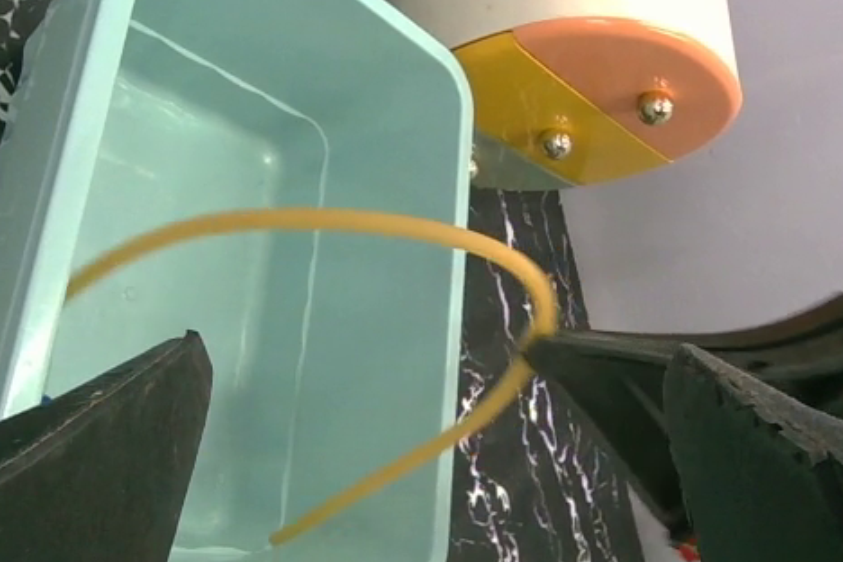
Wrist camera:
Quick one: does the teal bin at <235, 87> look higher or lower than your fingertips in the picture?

The teal bin at <235, 87> is higher in the picture.

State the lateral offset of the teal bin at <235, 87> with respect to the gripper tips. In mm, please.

117 millimetres to the left, roughly.

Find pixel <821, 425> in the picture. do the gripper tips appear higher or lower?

In the picture, the gripper tips appear higher than pixel <821, 425>.

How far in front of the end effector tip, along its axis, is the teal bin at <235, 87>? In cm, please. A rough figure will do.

28 centimetres forward.

